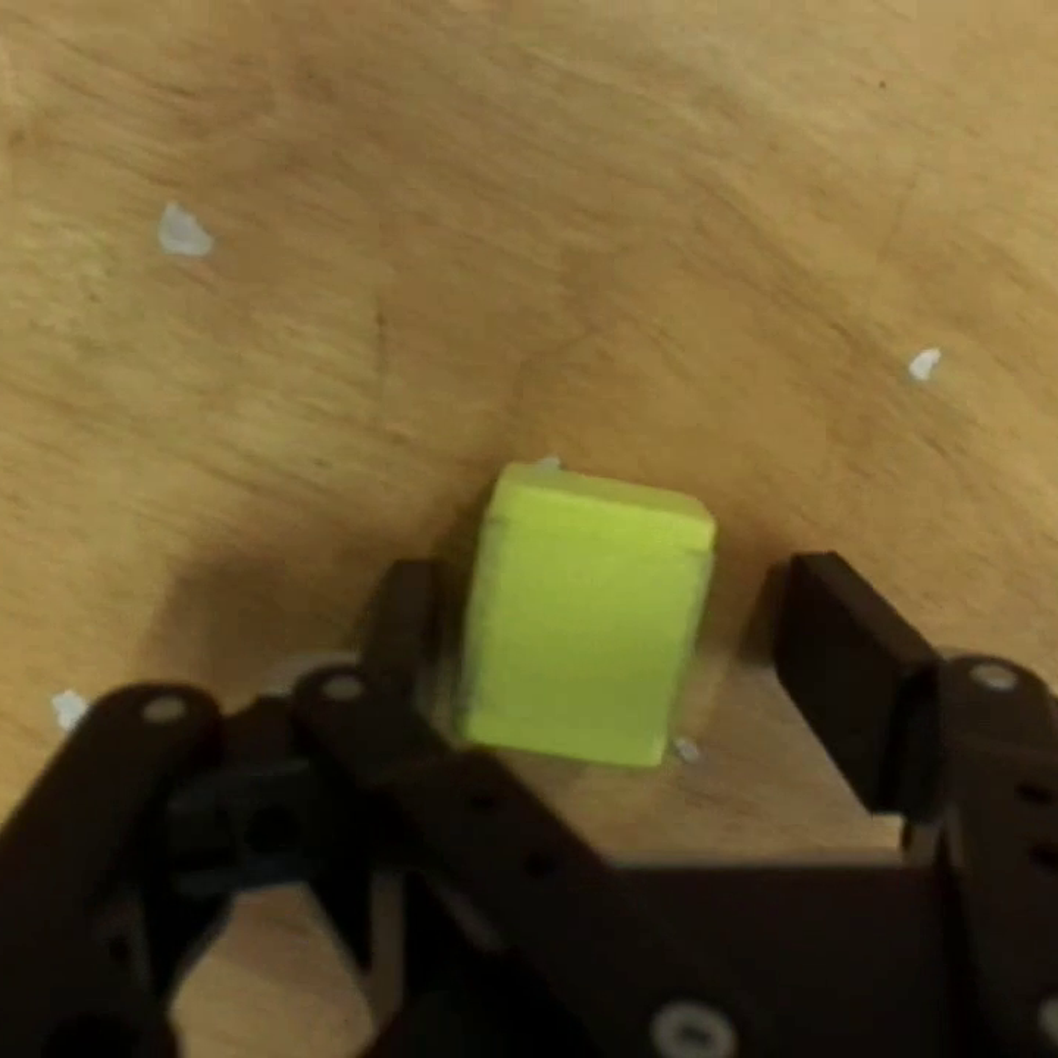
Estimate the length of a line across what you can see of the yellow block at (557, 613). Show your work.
Physical size ~ 3.4 cm
Edges: (464, 588), (692, 650)
Apparent size = sqrt((692 - 464)**2 + (650 - 588)**2) = 236 px
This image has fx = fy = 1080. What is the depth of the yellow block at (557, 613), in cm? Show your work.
Depth = focal length * physical size / apparent size = 1080 * 3.4 / 236 = 15.6 cm
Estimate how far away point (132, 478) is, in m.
0.168
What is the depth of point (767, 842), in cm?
18.6
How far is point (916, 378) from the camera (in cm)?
17.1
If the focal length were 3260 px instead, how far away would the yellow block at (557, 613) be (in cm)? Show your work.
Depth = focal length * physical size / apparent size = 3260 * 3.4 / 236 = 47.0 cm
